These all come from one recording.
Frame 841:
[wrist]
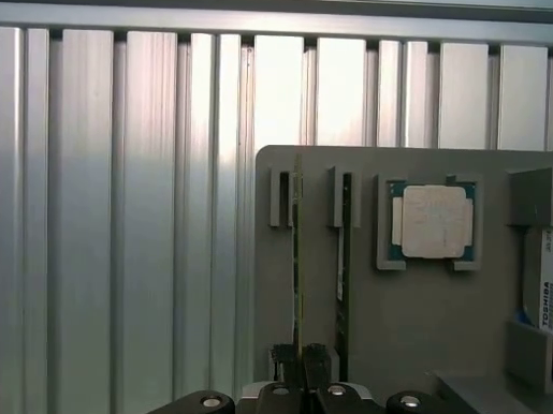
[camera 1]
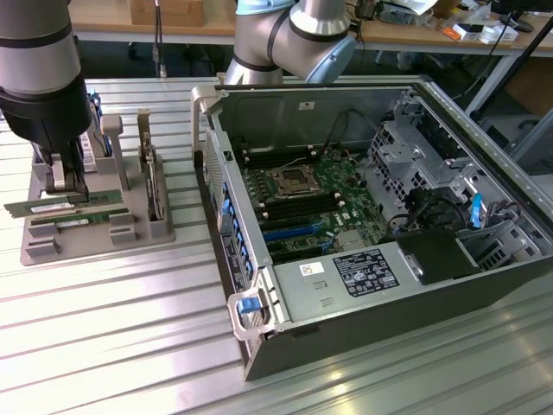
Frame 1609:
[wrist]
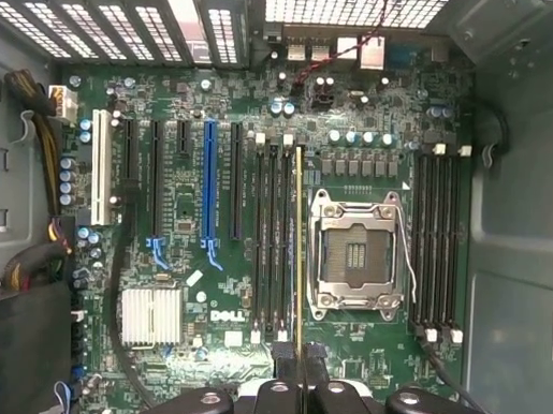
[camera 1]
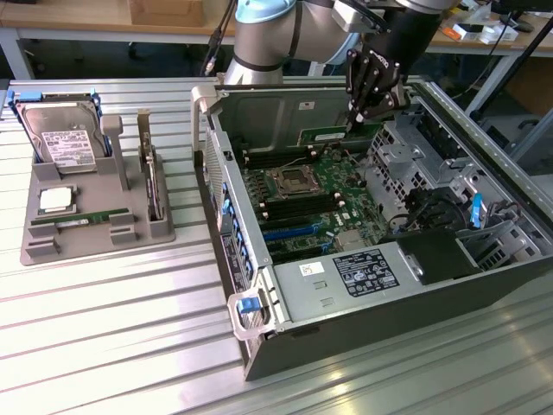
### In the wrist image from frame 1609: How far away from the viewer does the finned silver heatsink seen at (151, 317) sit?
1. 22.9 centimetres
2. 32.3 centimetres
2.

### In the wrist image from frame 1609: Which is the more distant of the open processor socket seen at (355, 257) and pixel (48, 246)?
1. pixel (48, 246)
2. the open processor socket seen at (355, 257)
2.

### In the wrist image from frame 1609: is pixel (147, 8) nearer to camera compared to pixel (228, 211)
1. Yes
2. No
1.

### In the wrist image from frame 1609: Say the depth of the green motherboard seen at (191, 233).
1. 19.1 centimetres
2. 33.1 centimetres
2.

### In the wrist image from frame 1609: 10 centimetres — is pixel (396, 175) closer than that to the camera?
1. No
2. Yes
1.

